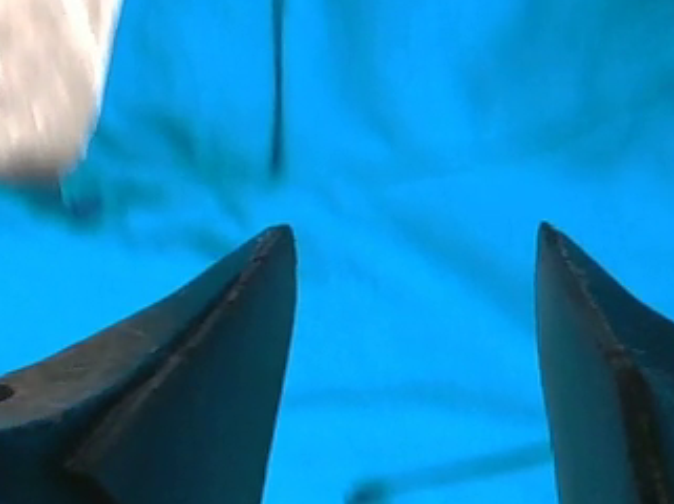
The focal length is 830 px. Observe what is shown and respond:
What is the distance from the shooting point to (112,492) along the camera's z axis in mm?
76

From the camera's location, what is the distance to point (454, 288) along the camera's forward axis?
23.7 centimetres

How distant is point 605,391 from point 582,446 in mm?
18

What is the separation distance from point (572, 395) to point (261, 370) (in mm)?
47

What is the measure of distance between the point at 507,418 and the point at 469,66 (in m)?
0.119

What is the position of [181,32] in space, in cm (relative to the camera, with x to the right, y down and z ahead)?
(-4.0, -5.7, 21.7)

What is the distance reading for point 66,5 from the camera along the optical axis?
227 mm

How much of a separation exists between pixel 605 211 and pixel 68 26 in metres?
0.154

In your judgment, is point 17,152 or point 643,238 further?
point 17,152

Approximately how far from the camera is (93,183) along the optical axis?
0.854 ft

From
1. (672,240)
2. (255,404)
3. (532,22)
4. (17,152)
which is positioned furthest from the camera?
(17,152)

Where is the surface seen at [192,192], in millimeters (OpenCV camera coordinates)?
(-42, -18, 249)

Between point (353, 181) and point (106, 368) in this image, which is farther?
point (353, 181)

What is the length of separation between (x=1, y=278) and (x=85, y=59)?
103 mm

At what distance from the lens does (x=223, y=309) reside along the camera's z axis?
0.359 feet

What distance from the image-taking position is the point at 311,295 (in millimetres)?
258

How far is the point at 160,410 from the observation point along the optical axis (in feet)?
0.285

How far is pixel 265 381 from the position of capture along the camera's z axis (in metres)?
0.134

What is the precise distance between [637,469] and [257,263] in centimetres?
7.1

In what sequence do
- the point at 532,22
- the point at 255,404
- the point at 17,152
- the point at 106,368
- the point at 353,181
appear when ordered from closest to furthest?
1. the point at 106,368
2. the point at 255,404
3. the point at 532,22
4. the point at 353,181
5. the point at 17,152

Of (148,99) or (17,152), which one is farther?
(17,152)

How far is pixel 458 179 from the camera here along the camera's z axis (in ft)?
0.704

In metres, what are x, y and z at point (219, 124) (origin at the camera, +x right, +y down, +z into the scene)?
(-0.032, -0.035, 0.231)
